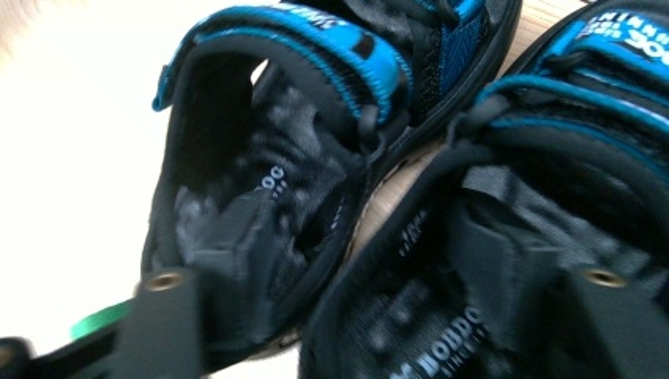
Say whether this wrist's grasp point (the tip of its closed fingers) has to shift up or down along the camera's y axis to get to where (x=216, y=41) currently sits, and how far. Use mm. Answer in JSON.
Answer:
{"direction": "up", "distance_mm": 48}

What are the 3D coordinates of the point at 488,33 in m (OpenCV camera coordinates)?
(0.057, -0.058, 0.127)

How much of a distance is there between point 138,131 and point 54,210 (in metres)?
0.056

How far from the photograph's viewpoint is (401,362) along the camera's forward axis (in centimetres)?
10.7

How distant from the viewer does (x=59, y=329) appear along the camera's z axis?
149 millimetres

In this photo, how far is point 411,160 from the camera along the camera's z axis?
14.4 cm

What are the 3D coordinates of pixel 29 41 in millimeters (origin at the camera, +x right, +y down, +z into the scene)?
(-187, -91, 210)

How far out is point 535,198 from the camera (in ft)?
0.345

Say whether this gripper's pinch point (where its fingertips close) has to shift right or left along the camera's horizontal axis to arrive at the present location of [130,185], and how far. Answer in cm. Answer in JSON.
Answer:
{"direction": "left", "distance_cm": 10.9}

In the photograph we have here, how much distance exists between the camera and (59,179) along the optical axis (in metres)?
0.174

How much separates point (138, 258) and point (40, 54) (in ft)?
0.497

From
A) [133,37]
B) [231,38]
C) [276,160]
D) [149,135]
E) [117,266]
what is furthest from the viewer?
[133,37]

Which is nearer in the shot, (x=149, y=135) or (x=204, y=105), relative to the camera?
(x=204, y=105)

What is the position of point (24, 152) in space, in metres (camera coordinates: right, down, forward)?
(-0.166, -0.020, 0.183)

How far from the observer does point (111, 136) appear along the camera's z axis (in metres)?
0.178

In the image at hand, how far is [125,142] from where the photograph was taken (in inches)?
6.91

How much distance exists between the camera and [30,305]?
6.10 inches

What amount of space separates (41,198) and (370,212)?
0.166m

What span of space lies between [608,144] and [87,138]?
21.8 cm

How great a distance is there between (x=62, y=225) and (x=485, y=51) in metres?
0.204

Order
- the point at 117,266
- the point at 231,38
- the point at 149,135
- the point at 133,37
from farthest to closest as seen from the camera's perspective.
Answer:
the point at 133,37, the point at 149,135, the point at 117,266, the point at 231,38

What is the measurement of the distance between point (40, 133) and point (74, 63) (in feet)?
0.149

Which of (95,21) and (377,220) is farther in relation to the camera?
(95,21)

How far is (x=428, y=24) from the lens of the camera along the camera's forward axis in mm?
108

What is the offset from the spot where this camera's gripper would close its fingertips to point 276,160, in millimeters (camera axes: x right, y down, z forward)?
(-30, -18, 18)

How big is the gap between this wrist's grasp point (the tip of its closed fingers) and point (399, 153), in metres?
0.028
